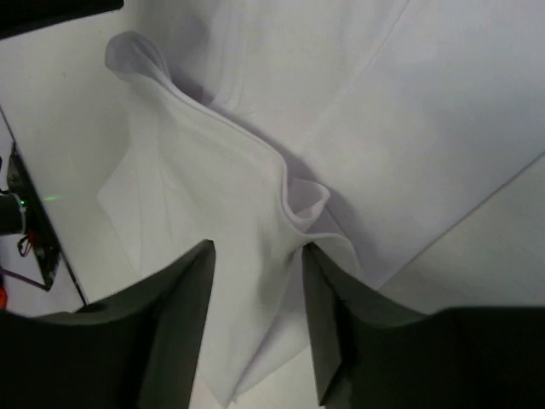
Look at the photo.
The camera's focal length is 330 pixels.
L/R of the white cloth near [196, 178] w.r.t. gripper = left
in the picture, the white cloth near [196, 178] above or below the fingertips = above
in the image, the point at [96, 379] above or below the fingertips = below
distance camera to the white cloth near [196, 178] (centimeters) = 23.6
